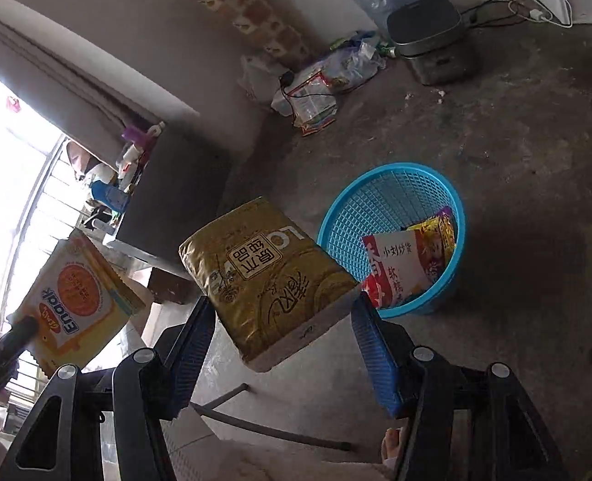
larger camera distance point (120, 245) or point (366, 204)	point (120, 245)
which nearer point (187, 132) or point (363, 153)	point (363, 153)
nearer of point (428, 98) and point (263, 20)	point (428, 98)
